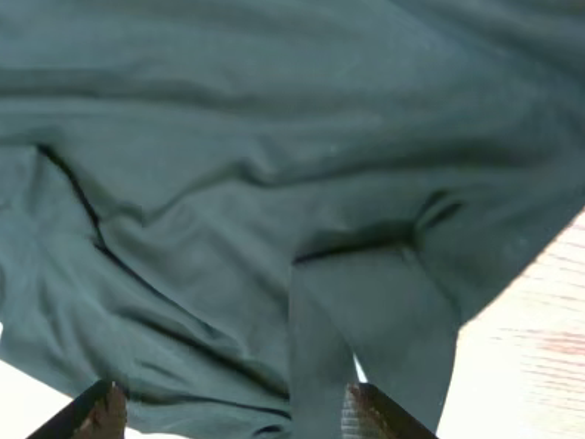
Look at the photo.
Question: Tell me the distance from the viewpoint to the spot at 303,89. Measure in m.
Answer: 0.279 m

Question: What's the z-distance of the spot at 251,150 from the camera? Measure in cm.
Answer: 29.3 cm

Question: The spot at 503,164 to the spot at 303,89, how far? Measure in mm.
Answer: 113 mm

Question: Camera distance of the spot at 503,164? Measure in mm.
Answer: 261 mm

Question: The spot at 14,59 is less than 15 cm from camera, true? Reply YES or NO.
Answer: NO

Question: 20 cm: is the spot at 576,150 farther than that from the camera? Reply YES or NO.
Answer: YES

